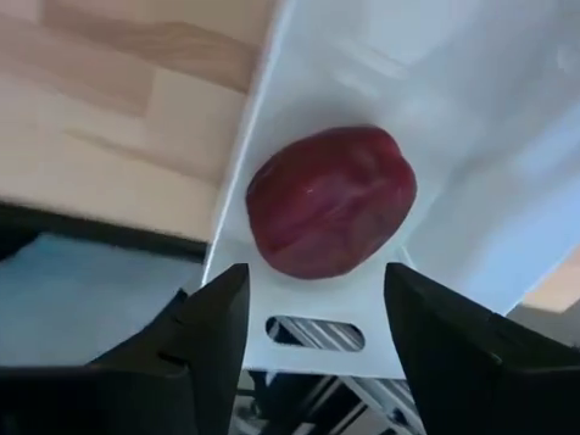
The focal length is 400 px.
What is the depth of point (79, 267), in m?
0.256
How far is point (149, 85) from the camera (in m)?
0.185
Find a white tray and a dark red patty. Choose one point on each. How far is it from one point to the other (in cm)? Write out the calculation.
White tray: pixel (486, 146), depth ≈ 21.3 cm
Dark red patty: pixel (330, 201), depth ≈ 17.7 cm
Gap in the image plane ≈ 9.4 cm
Depth gap = 21.3 - 17.7 = 3.6 cm
Total distance = √(gap in the image plane² + depth gap²) = √(9.4² + 3.6²) = 10.1 cm
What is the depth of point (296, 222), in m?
0.179
